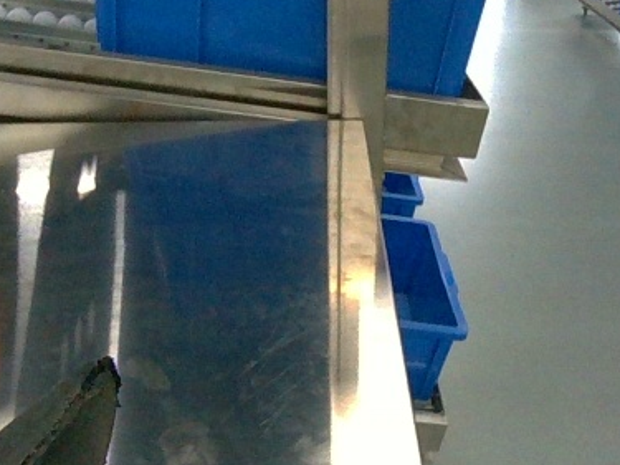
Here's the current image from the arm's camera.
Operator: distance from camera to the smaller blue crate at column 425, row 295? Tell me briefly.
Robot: Looks like 122.8 cm.
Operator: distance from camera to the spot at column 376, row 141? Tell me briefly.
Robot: Looks like 75.5 cm.
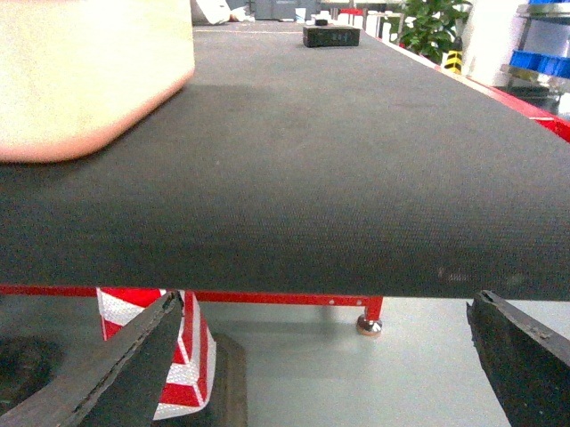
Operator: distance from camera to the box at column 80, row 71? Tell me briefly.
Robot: Looks like 21.6 cm.
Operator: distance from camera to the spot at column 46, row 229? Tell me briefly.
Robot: Looks like 21.3 cm.
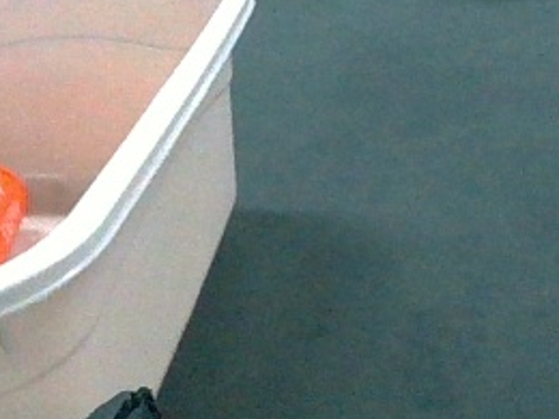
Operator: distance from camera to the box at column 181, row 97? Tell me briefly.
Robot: Looks like 36.2 cm.
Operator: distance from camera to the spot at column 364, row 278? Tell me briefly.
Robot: Looks like 49.5 cm.
